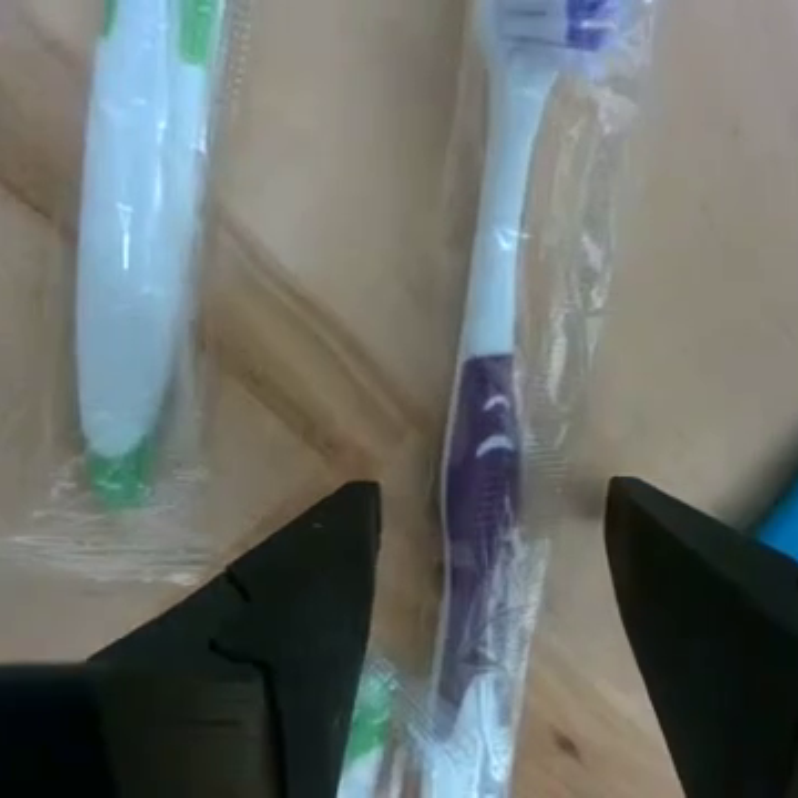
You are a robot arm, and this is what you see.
Q1. The gripper should point straight at the purple-handled toothbrush at pixel x=486, y=422. How far must it move in each in-plane direction, in centimetres?
A1. left: 0.4; up: 2.0

